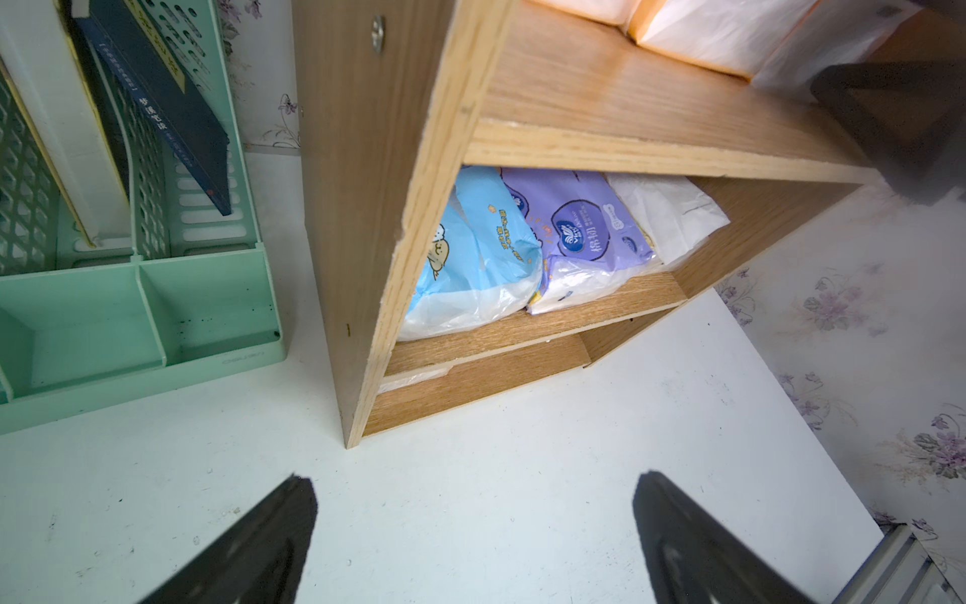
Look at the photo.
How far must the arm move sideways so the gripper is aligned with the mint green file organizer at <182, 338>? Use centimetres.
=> left 27
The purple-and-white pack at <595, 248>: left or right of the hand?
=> right
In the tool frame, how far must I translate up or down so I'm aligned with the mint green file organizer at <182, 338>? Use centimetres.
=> down 8
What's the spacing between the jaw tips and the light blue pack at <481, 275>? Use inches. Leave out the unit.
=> 4
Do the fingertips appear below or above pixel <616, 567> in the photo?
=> above
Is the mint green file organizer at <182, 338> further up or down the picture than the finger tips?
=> up
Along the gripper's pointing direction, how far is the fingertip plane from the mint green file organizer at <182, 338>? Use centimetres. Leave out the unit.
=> 20
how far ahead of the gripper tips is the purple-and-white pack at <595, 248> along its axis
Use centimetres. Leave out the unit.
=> 16
